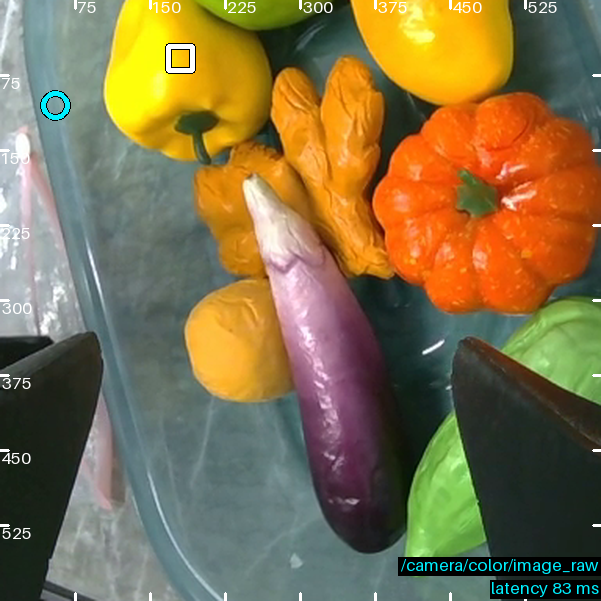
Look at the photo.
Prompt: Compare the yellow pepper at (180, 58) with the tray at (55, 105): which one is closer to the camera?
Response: the yellow pepper

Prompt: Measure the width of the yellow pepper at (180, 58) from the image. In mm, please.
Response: approx. 85 millimeters

